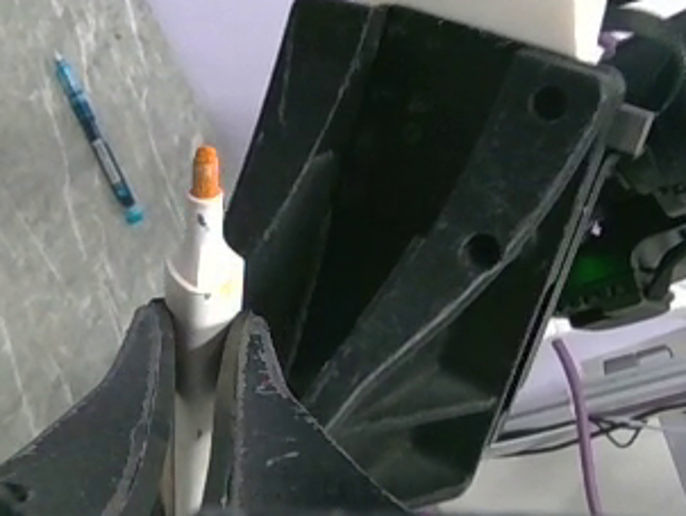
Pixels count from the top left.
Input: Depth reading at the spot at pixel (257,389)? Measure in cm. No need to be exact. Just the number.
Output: 11
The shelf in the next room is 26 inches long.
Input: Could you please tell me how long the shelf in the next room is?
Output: 26 inches
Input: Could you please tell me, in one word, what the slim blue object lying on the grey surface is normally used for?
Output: Writing
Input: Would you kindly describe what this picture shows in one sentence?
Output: A gripper holds a white marker with an orange tip beside a large black plastic object, while a blue pen lies on a grey surface nearby.
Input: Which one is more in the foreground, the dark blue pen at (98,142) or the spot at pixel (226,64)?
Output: dark blue pen at (98,142)
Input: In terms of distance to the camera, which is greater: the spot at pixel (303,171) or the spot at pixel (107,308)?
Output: spot at pixel (107,308)
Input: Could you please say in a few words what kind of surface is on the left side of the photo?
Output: A grey, marble-patterned surface
